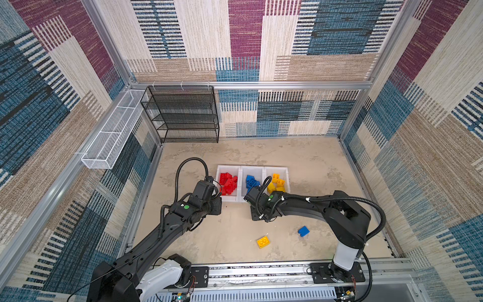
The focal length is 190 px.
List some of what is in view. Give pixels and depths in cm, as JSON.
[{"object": "blue lego brick", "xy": [303, 231], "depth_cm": 85.2}, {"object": "aluminium mounting rail", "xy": [272, 283], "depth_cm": 73.9}]
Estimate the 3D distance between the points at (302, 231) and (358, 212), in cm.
40.4
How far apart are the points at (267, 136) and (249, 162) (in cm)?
25.3
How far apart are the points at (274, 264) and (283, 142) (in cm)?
68.9
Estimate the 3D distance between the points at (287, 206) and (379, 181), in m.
0.633
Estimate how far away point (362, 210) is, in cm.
50.2
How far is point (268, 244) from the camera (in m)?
0.821
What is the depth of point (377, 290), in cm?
70.4
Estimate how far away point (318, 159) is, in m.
1.117
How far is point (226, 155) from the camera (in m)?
1.146
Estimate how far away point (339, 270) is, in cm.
65.1
